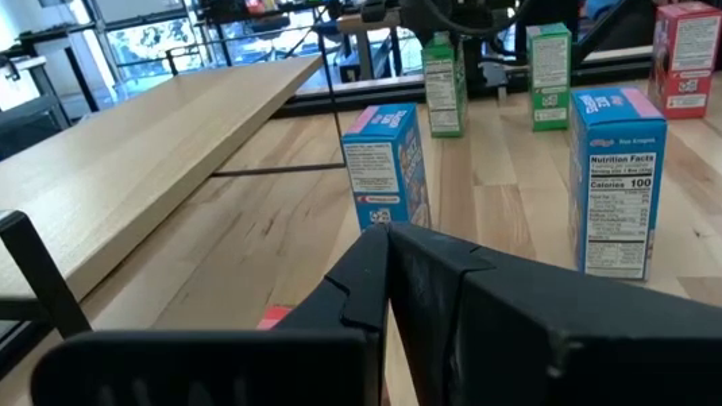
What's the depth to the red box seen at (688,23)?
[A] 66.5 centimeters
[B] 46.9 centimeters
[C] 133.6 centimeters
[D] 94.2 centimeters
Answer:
[B] 46.9 centimeters
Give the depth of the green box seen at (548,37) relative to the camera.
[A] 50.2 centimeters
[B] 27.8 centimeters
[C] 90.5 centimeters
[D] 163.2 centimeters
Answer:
[A] 50.2 centimeters
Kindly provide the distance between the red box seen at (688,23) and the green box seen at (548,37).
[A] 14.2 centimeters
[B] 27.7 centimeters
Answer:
[A] 14.2 centimeters
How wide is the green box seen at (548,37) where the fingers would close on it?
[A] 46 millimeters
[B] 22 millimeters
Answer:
[A] 46 millimeters
